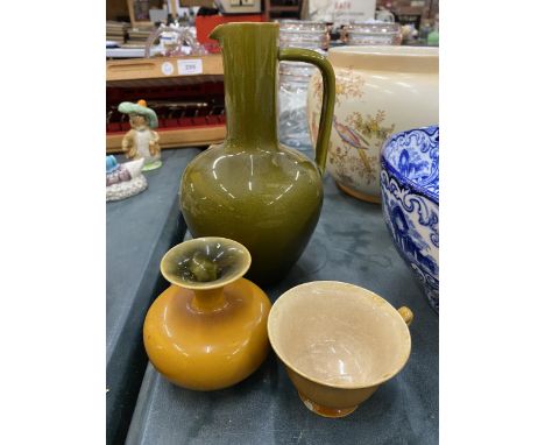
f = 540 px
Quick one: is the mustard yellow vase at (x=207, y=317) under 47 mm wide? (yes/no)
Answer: No.
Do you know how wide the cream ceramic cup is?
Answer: 109 mm.
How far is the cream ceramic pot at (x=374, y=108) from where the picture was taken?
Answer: 609 mm.
